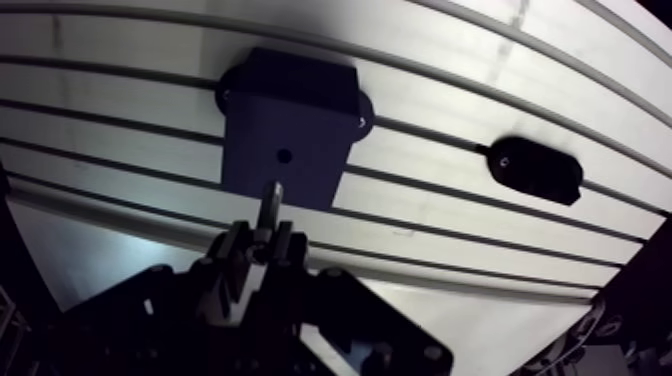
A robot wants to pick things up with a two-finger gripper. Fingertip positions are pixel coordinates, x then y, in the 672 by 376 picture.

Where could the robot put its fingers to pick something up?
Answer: [[521, 197], [557, 133]]

